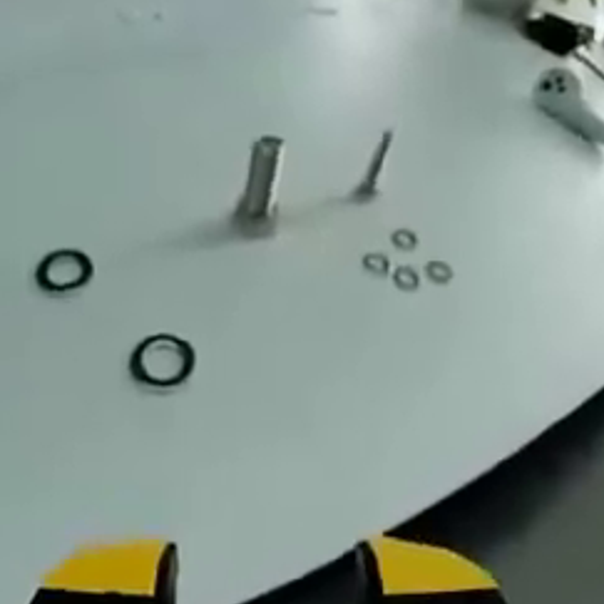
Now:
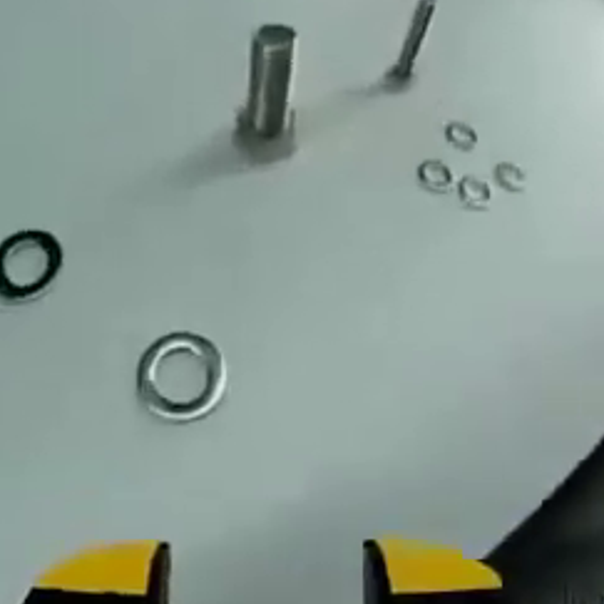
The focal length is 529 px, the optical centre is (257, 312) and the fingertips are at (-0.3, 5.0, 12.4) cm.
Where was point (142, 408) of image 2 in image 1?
[132, 379]
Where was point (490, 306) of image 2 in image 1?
[406, 359]
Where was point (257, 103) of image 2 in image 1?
[251, 193]
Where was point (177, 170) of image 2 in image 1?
[187, 231]
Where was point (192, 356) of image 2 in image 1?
[174, 352]
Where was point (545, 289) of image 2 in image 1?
[455, 354]
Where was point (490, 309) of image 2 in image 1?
[406, 360]
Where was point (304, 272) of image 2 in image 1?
[267, 313]
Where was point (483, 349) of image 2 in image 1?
[395, 387]
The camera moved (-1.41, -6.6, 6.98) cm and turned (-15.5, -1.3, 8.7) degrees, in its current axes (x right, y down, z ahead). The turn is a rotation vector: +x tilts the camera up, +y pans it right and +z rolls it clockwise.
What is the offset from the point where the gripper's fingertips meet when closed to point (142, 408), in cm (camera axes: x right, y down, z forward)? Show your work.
In image 1: (132, 379)
Lens distortion: small
Without the rotation = (132, 379) rotated by (15.5, 1.3, -8.7) degrees = (145, 253)
Disparity in y = 253 - 408 = -155 px
Pixels from centre = 253 - 312 = -59 px
Depth = (focal length · move down - pixels from centre · move ahead) / disparity = (529 · (-6.6) - (-59) · 6.98) / (-155) = (-3491.4 - (-411.82)) / (-155) = -3079.58 / (-155) = 19.9 cm
Right of the camera = (x - centre x) · depth / focal length = (142 - 257) · 19.9 / 529 = -4.3 cm
Down from the camera = (y - centre y) · depth / focal length = (408 - 312) · 19.9 / 529 = 3.6 cm
Offset = (right, down, depth) - fingertips = (-4.3, 3.6, 19.9) - (-0.3, 5.0, 12.4) = (-4.0, -1.4, 7.5) cm
Between the fingers? no
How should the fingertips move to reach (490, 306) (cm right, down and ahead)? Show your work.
In image 1: (406, 359)
Lens distortion: significant, but it mostly cancels in the depth
Without the rotation = (406, 359) rotated by (15.5, 1.3, -8.7) degrees = (416, 190)
Disparity in y = 190 - 306 = -116 px
Pixels from centre = 190 - 312 = -122 px
Depth = (focal length · move down - pixels from centre · move ahead) / disparity = (529 · (-6.6) - (-122) · 6.98) / (-116) = (-3491.4 - (-851.56)) / (-116) = -2639.84 / (-116) = 22.8 cm
Right of the camera ≈ 10.8 cm
Down from the camera ≈ -0.2 cm
Offset = (right, down, depth) - fingertips = (10.8, -0.2, 22.8) - (-0.3, 5.0, 12.4) = (11.1, -5.2, 10.4) cm
Between the fingers? no
